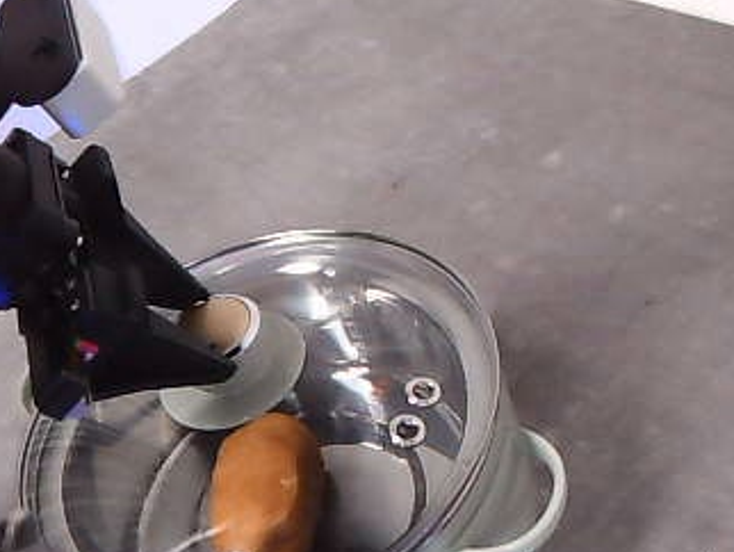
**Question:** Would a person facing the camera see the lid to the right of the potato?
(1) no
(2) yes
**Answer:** (1) no

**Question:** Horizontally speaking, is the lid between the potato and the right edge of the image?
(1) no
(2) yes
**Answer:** (2) yes

